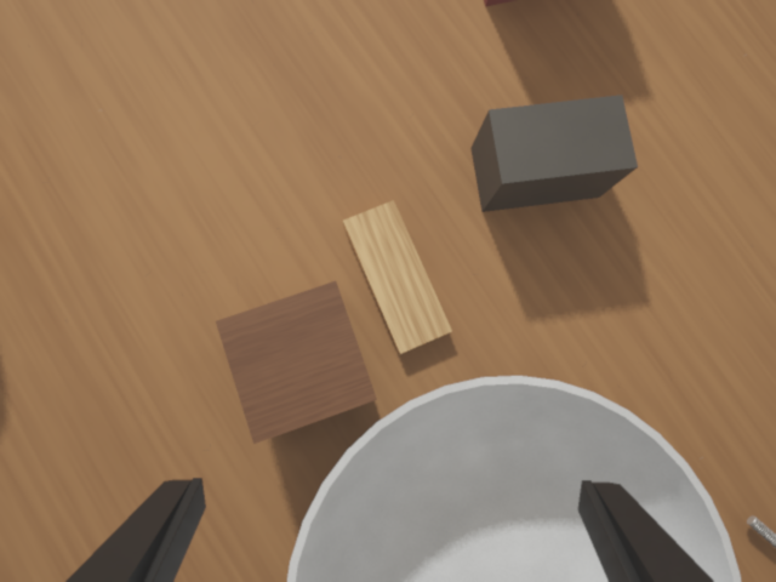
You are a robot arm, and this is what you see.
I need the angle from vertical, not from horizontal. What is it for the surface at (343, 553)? 44 degrees.
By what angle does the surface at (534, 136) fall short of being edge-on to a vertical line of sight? 90 degrees.
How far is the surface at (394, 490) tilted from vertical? 54 degrees.
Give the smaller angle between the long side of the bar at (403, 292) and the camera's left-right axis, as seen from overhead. 67 degrees.
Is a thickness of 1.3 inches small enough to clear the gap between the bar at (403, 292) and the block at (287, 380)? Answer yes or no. No.
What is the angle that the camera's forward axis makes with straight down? 10 degrees.
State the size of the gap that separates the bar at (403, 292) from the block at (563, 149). 1.6 inches.
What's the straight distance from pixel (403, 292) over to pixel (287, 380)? 3.0 inches.
